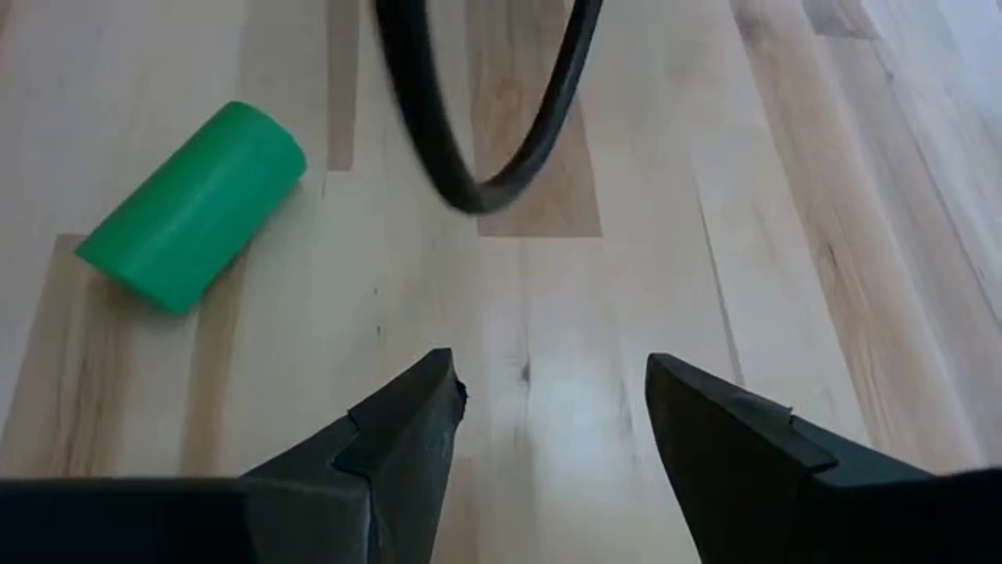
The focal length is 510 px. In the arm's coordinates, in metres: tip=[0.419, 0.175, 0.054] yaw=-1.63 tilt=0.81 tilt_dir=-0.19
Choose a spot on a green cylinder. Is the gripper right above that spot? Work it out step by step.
Green cylinder: pixel (168, 240)
Spot straight below the gripper: (517, 420)
Offset right in the picture ≈ -0.099 m
Offset up in the picture ≈ 0.038 m
Picture right, in the arm's axes = (cos(yaw), sin(yaw)) = (cos(-1.63), sin(-1.63)) = (-0.059, -0.998)
Picture up, in the arm's axes = (-sin(yaw), cos(yaw)) = (0.998, -0.059)
Move = offset right * picture right + offset up * picture up = -0.099 * (-0.059, -0.998) + 0.038 * (0.998, -0.059) = (0.044, 0.097) m
New position = tip + move = (0.419, 0.175) + (0.044, 0.097) = (0.463, 0.272) m
Distance to move = sqrt(0.044^2 + 0.097^2) = 0.107 m
Lined up (within 0.02 m)? 0.107 >= 0.02, so no
